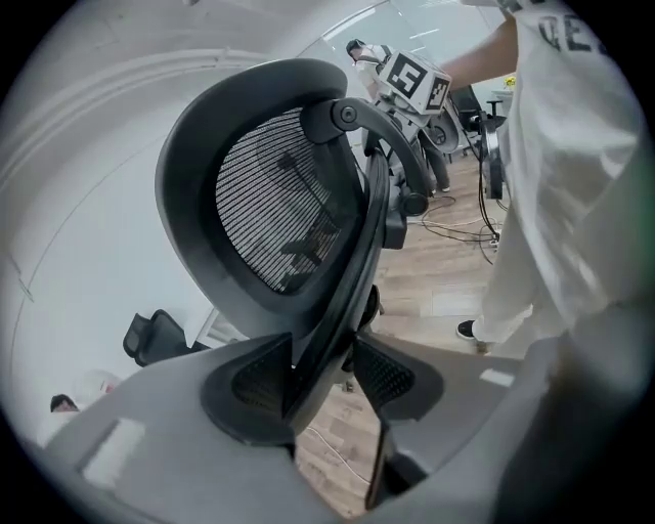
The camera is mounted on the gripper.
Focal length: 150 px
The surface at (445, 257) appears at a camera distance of 37 inches.
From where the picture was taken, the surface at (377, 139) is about 10 inches away.
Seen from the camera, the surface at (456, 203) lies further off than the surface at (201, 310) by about 12 inches.
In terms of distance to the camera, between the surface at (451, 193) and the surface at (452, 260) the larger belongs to the surface at (451, 193).
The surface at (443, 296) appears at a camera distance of 32 inches.
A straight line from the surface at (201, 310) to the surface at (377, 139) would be 49 inches long.
